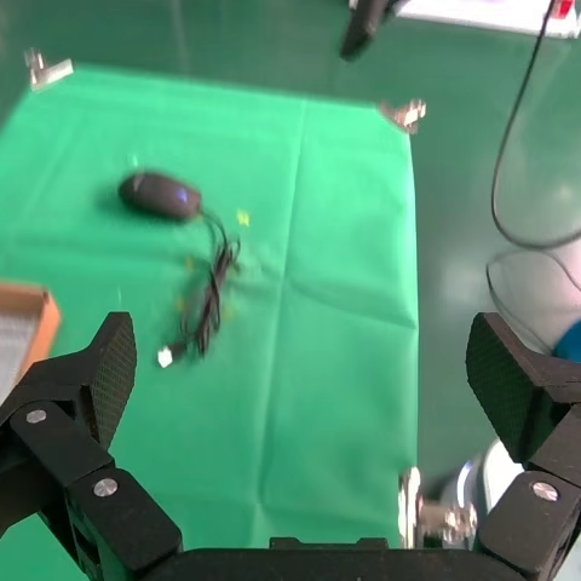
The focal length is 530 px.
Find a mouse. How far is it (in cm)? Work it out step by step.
Position in the image: (159, 195)
Edges: (122, 184), (202, 206)
Size in pixels = √((202 - 122)² + (206 - 184)²) = 83 px
True size ≈ 9.4 cm
Distance = focal length · true size / size in pixels = 530 · 9.4 / 83 = 60.0 cm
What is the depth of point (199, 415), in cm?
49.6
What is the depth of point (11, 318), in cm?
54.5
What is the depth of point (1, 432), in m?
0.10
